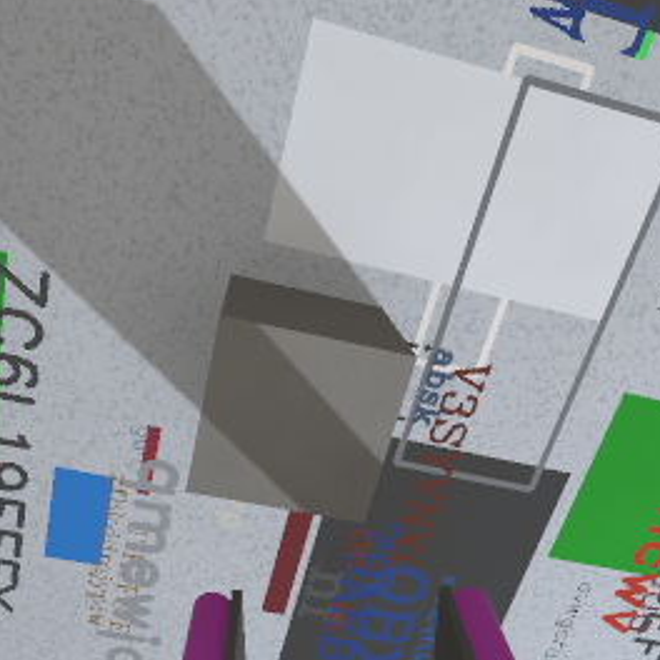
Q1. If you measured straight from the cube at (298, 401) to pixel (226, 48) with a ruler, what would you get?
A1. 8.5 centimetres

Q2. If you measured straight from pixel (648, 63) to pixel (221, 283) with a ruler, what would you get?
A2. 11.8 centimetres

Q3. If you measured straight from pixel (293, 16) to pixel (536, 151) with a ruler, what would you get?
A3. 6.8 centimetres

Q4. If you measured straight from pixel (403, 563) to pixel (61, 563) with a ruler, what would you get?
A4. 10.9 centimetres

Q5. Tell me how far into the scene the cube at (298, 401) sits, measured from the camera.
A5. 12.8 centimetres

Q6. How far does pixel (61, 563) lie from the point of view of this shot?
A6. 18.0 centimetres

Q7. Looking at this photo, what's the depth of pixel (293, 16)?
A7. 14.6 centimetres

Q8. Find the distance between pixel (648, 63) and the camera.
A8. 15.8 centimetres

